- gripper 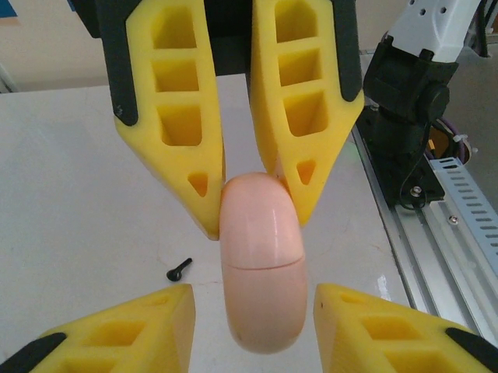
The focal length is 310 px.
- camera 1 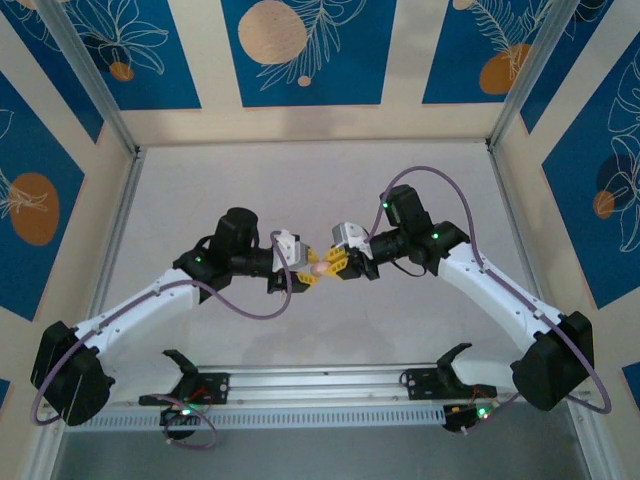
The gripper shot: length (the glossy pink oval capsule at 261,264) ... 43 millimetres.
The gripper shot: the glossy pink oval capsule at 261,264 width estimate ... 19 millimetres.
